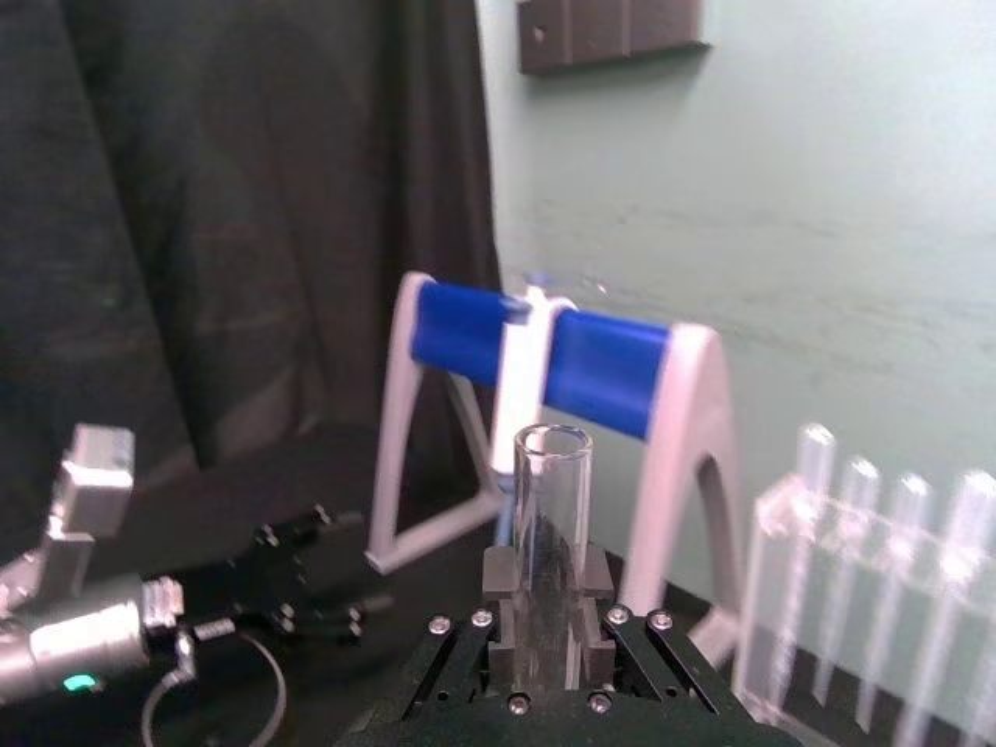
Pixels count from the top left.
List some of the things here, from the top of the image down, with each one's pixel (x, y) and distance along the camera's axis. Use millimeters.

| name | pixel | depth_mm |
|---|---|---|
| brown wall switch box | [554, 35] | 749 |
| black curtain | [213, 213] | 730 |
| blue and white stand | [666, 389] | 350 |
| glass test tube | [816, 456] | 319 |
| glass test tube | [861, 478] | 304 |
| glass test tube | [908, 512] | 292 |
| clear test tube rack | [915, 601] | 689 |

